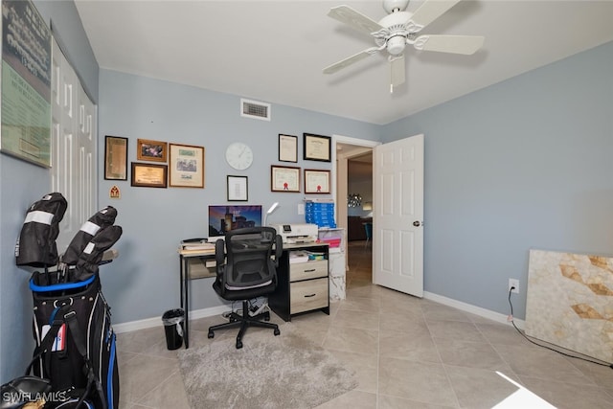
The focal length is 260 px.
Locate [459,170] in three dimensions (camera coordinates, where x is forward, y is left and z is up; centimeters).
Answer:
(305, -179, 39)

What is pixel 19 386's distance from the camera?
31.0 inches

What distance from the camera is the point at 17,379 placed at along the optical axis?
798 mm

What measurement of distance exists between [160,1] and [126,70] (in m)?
1.11

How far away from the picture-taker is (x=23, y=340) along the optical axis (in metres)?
1.07

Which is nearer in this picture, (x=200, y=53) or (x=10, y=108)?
(x=10, y=108)

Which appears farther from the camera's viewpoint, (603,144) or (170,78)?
(170,78)

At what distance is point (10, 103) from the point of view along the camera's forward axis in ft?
3.09

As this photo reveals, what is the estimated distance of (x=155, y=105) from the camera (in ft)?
8.47

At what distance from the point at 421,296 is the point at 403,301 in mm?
265

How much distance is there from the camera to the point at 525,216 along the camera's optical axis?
8.21ft

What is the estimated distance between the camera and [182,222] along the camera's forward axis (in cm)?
268

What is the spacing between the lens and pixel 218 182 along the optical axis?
2.86 metres

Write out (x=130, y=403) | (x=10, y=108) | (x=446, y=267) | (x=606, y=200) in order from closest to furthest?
(x=10, y=108), (x=130, y=403), (x=606, y=200), (x=446, y=267)

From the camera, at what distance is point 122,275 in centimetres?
242

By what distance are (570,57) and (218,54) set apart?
3012mm

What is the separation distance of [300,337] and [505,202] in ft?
7.98

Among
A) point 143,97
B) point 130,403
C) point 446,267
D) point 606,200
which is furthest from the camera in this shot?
point 446,267

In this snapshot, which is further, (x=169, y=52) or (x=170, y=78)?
(x=170, y=78)

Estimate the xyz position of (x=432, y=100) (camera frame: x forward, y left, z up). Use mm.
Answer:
(3150, -1528, 1266)

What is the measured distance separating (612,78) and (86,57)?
13.3 ft

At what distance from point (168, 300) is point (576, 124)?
160 inches

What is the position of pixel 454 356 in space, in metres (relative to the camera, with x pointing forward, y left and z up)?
(2.03, -1.16, -1.19)
